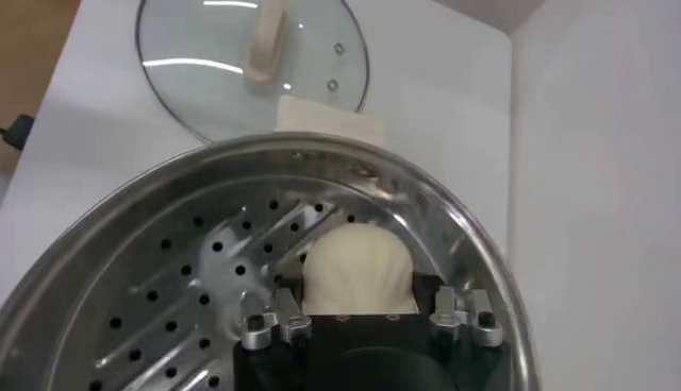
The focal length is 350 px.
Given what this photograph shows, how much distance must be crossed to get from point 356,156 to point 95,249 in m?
0.168

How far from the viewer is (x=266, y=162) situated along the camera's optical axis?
9.59 inches

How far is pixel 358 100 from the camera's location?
0.482 m

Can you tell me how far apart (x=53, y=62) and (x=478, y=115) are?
1141 mm

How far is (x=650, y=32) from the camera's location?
40.7cm

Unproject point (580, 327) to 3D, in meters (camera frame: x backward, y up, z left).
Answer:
(-0.400, -0.145, -0.274)

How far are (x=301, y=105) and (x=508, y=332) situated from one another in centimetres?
21.9

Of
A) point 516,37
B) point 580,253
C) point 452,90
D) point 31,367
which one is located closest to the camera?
point 31,367

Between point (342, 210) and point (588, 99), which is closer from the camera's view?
point (342, 210)

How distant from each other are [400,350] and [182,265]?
16.7 centimetres

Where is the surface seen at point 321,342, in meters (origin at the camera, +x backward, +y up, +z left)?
(-0.142, -0.057, 0.009)

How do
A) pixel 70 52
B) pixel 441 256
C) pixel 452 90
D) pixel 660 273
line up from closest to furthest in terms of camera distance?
pixel 441 256 → pixel 660 273 → pixel 70 52 → pixel 452 90

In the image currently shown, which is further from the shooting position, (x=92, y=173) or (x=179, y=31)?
(x=179, y=31)

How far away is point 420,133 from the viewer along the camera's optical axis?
502 millimetres

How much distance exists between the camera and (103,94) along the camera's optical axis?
38.2cm

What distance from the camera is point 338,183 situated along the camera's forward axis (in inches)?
10.58

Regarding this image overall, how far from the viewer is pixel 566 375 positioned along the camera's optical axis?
15.76 inches

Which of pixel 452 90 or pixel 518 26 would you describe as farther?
pixel 518 26

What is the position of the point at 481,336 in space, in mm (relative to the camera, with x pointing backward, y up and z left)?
(-143, -55, -57)

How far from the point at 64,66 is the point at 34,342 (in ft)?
1.078

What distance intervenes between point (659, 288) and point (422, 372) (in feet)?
1.163

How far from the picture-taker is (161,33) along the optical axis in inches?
16.38

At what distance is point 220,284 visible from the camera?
9.58 inches
